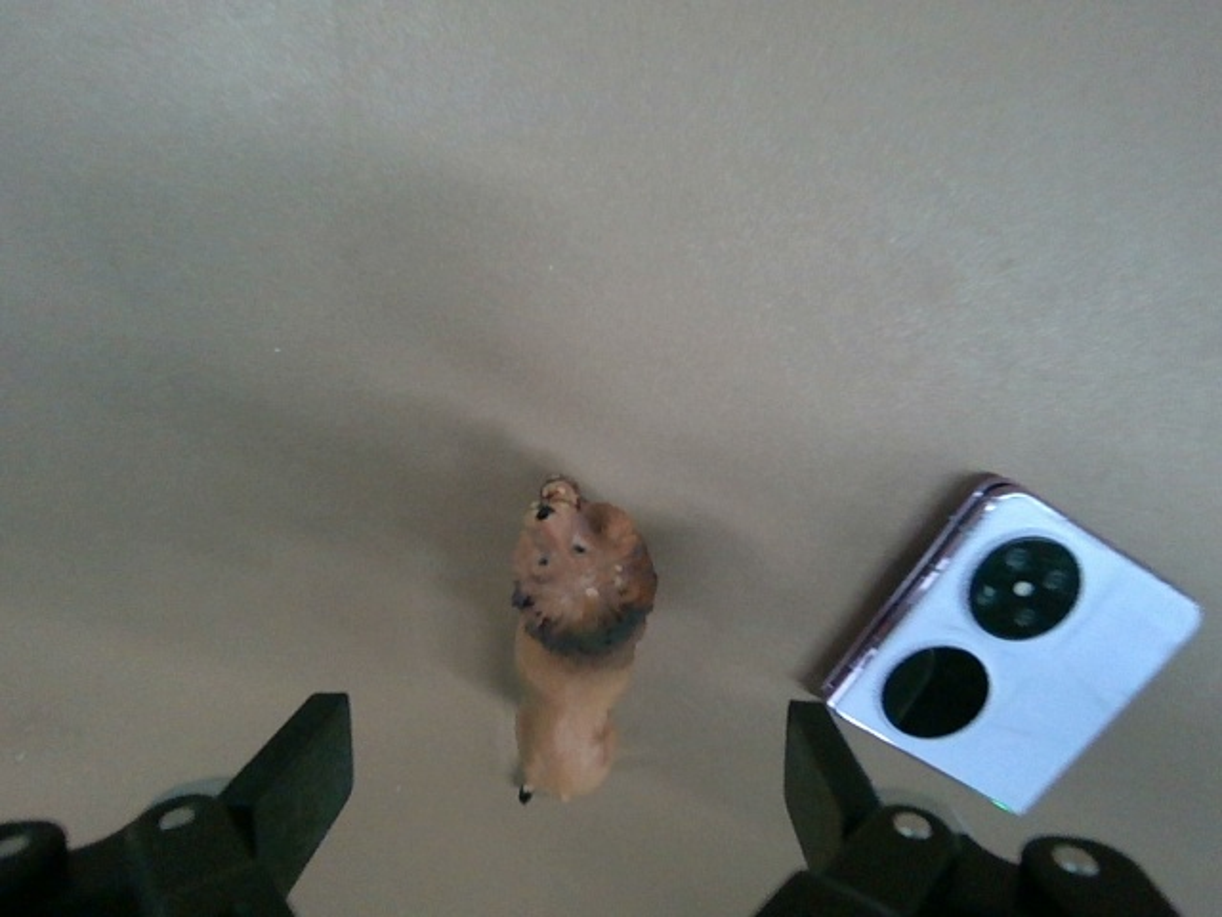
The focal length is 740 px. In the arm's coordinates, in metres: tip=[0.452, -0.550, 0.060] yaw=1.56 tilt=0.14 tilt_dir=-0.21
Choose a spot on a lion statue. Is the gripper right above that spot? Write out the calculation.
Lion statue: pixel (575, 652)
Where the gripper would land: (574, 718)
Gap right in the image ≈ 0.002 m
Gap up in the image ≈ 0.025 m
Image right, in the arm's axes = (cos(yaw), sin(yaw)) = (cos(1.56), sin(1.56)) = (0.011, 1.000)
Image up, in the arm's axes = (-sin(yaw), cos(yaw)) = (-1.000, 0.011)
Move = gap right · image right + gap up · image up = 0.002 · (0.011, 1.000) + 0.025 · (-1.000, 0.011) = (-0.025, 0.002) m
New position = tip + move = (0.452, -0.550) + (-0.025, 0.002) = (0.427, -0.548) m
Distance to move = √((-0.025)² + 0.002²) = 0.025 m
Lined up (within 0.02 m)? 0.025 ≥ 0.02, so no
